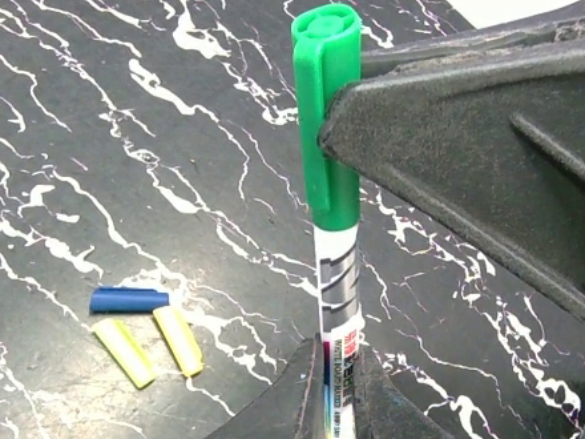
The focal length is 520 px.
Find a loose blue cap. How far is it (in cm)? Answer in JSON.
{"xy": [129, 298], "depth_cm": 29.0}
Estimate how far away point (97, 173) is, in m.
0.313
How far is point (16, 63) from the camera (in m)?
0.313
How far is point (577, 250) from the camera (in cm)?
11.6
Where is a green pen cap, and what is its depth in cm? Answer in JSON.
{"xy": [313, 87], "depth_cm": 9.1}
